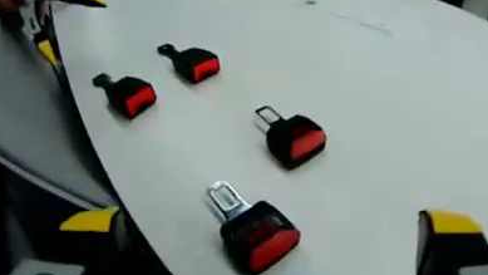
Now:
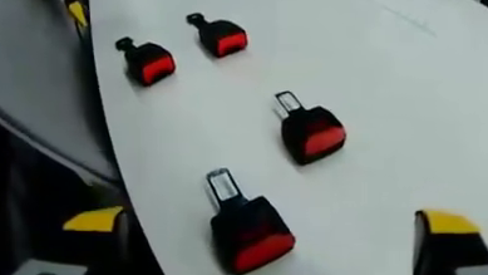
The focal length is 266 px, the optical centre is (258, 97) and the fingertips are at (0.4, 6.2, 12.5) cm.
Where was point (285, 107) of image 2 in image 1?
[266, 120]
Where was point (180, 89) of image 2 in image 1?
[163, 117]
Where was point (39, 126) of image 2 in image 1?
[37, 163]
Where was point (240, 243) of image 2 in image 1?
[250, 245]
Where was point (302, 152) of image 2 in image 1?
[289, 158]
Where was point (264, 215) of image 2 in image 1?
[268, 217]
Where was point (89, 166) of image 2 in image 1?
[92, 198]
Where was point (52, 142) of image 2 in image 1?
[51, 177]
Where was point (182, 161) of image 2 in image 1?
[179, 183]
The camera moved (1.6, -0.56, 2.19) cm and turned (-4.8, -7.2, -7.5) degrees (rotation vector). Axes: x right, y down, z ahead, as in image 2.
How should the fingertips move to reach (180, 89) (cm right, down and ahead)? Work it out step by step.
In image 1: (163, 117)
Lens distortion: too large to triangulate
Depth by eye ≈ 31.2 cm
Right of the camera ≈ -9.4 cm
Down from the camera ≈ -0.9 cm
Offset = (right, down, depth) − fingertips = (-9.4, -0.9, 31.2) − (0.4, 6.2, 12.5) = (-9.8, -7.1, 18.7) cm
Would closing now pinch that exact spot? no
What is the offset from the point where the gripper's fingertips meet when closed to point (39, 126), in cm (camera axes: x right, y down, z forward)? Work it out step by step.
In image 1: (37, 163)
Lens distortion: large, but it has little effect on this depth
Corrected for the turn = (37, 163) rotated by (4.8, 7.2, 7.5) degrees = (86, 111)
Disparity in x = 86 − 39 = 47 px
Pixels from centre = 86 − 258 = -172 px
Depth = (focal length × move right − pixels from centre × move ahead) ÷ disparity = (266 × 1.6 − (-172) × 2.19) ÷ 47 = (425.6 − (-376.68)) ÷ 47 = 802.28 ÷ 47 = 17.1 cm
Right of the camera ≈ -18.8 cm
Down from the camera ≈ 2.5 cm
Offset = (right, down, depth) − fingertips = (-18.8, 2.5, 17.1) − (0.4, 6.2, 12.5) = (-19.2, -3.7, 4.6) cm
Would closing now pinch that exact spot? no
